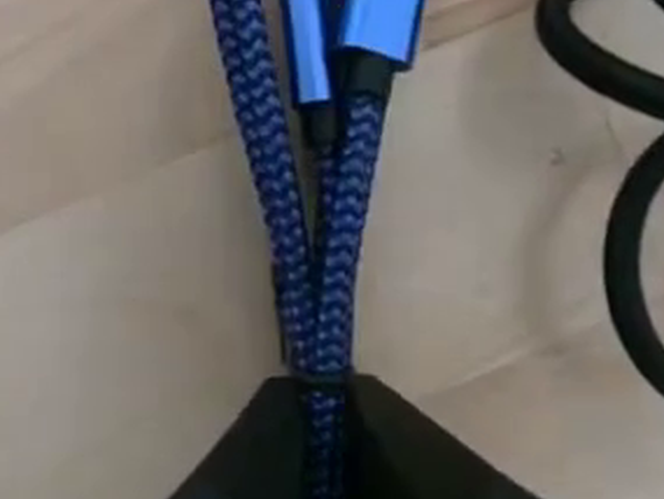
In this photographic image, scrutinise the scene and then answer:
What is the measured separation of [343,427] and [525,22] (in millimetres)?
66

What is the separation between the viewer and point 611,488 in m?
0.121

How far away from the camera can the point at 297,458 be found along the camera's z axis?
79 mm

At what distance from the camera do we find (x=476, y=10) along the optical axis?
11.5 centimetres

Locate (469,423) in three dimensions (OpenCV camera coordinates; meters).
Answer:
(0.020, 0.026, 0.116)

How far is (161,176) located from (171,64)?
0.052 feet

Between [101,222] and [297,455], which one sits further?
[101,222]

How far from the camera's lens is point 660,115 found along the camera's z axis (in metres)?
0.104

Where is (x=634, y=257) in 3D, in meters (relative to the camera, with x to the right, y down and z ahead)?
(0.040, 0.001, 0.108)

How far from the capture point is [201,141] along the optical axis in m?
0.107

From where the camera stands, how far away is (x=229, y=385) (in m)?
0.108

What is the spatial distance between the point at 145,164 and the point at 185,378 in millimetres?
31

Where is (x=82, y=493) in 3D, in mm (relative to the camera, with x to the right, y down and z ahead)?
(-36, 35, 104)

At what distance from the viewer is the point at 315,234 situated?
0.101 m

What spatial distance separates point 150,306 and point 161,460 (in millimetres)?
22

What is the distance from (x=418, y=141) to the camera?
0.114 metres

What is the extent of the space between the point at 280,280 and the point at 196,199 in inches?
0.72

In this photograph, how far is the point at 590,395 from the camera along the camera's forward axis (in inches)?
4.74

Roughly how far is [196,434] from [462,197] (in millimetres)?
52

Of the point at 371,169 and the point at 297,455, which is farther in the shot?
the point at 371,169

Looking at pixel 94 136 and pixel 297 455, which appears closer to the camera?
pixel 297 455
